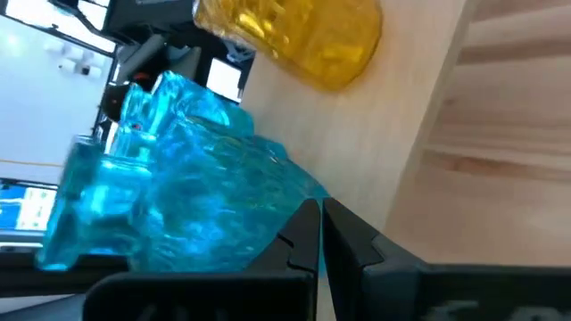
Q1. Determine whether the surface at (410, 234) is positioned at a distance of less than 0.7 metres from the camera.
A1. yes

Q2. Find the distance between the surface at (231, 175) and the camera. Use metres. Roughly is fine.
A2. Depth: 0.14 metres.

Q3. Which is nearer to the camera, would you say: the surface at (53, 58) or the surface at (261, 181)?
A3. The surface at (261, 181) is nearer.

Q4. Camera distance of the surface at (517, 218) (metres)? Roughly is fine.
A4. 0.22 metres, roughly.

Q5. Which one is farther, camera-wise: the surface at (520, 24) or the surface at (37, 137)?
A5. The surface at (37, 137) is the farther one.

Q6. how far between the surface at (53, 58) and the surface at (410, 234)
Use metres. Roughly is fine.
A6. ~2.87 metres

